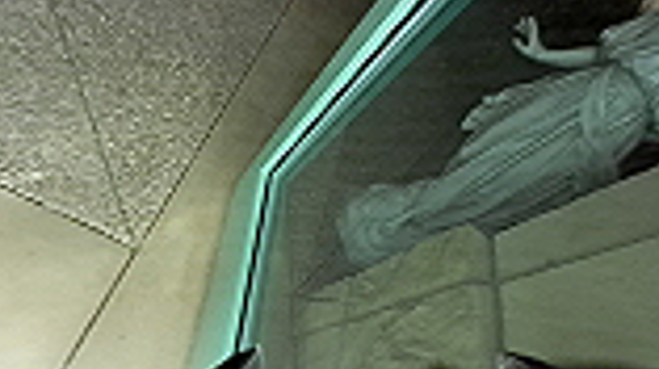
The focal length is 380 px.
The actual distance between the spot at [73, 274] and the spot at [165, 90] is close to 688 mm.
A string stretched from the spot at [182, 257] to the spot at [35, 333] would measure 388 mm.
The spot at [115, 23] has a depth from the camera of 1370 mm.
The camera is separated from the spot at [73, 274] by 1003 mm.
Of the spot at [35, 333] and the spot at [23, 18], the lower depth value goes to the spot at [35, 333].
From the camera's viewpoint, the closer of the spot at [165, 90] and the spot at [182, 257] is the spot at [182, 257].
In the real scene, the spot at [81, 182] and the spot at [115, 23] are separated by 630 mm, point to point.
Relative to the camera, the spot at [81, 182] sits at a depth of 1114 mm.
